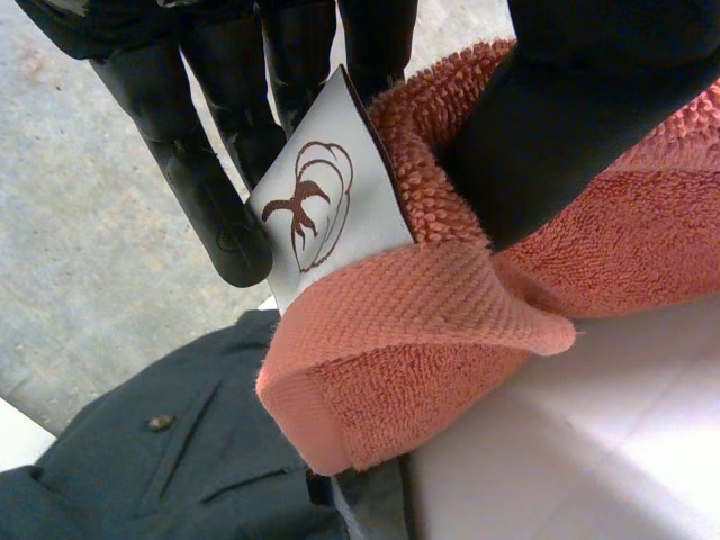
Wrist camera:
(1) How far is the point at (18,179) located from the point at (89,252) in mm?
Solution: 116
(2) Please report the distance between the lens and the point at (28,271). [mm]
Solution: 559
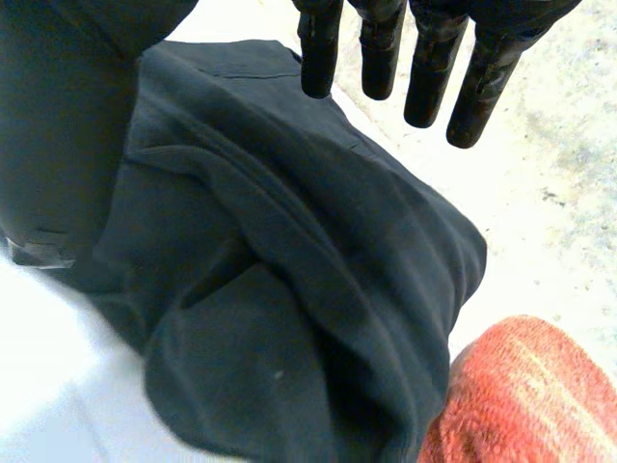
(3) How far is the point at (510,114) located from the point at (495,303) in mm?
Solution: 268
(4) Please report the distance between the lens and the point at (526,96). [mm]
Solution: 499
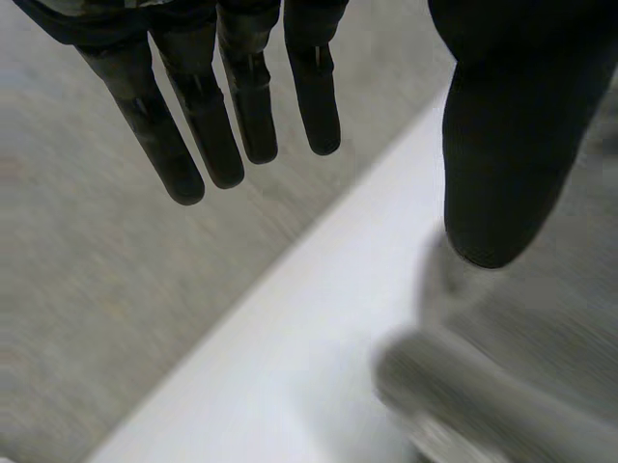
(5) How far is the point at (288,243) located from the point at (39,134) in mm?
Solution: 441
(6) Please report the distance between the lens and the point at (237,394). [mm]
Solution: 465
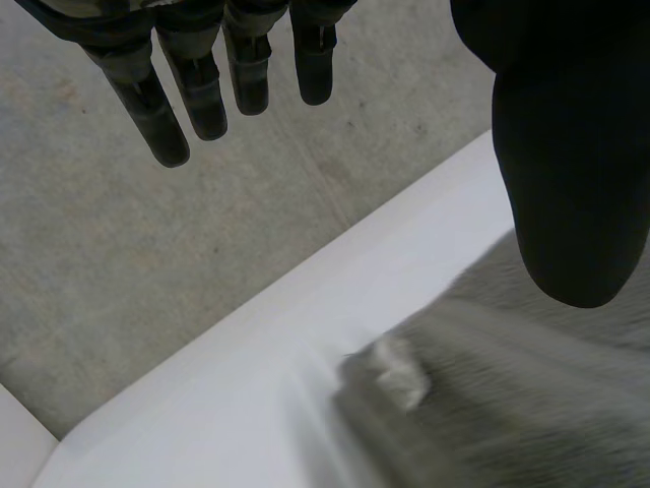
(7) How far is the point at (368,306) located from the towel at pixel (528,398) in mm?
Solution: 200
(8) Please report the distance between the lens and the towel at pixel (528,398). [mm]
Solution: 193
